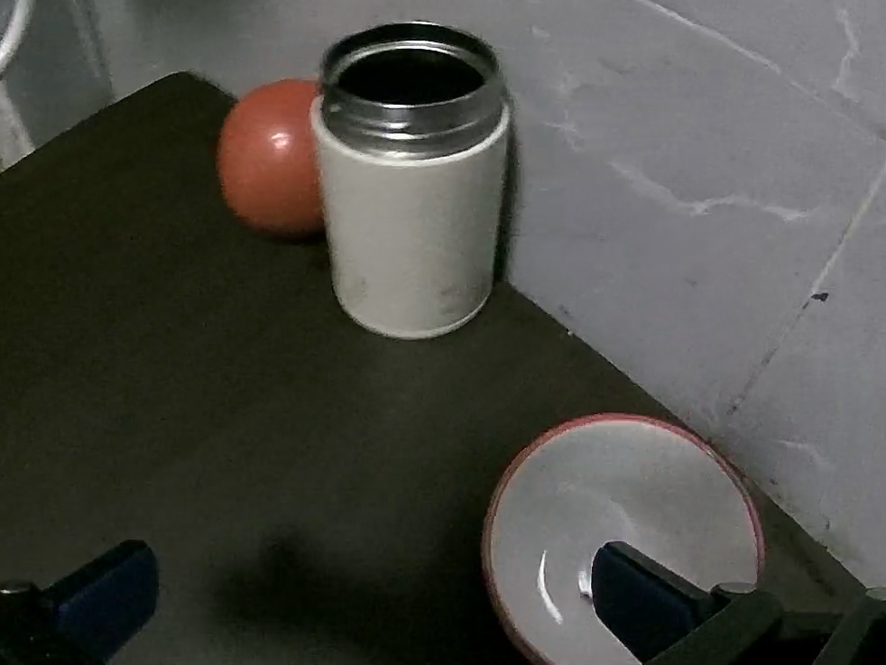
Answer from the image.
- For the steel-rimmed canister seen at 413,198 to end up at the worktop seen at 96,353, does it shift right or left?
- Left
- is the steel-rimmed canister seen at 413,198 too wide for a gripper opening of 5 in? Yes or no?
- No
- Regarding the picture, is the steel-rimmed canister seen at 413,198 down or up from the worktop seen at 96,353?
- Up
